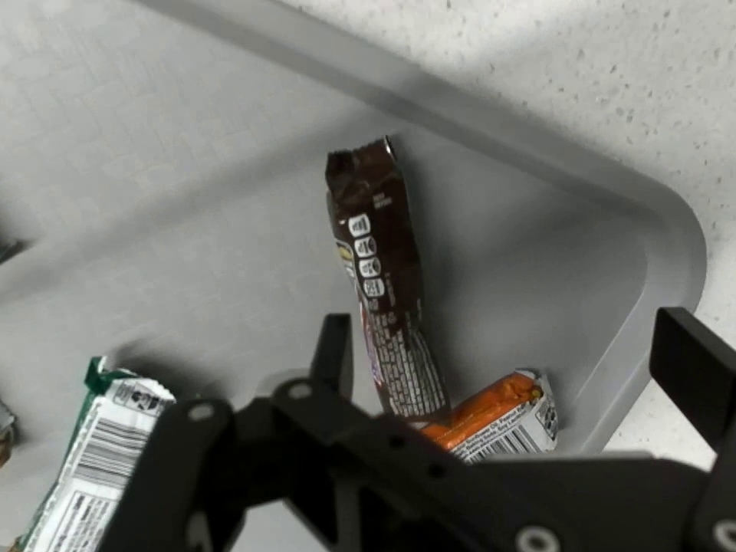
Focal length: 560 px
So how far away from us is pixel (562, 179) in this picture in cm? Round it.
23 cm
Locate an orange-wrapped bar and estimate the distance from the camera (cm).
(501, 414), 26 cm
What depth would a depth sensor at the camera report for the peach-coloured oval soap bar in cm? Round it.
not in view
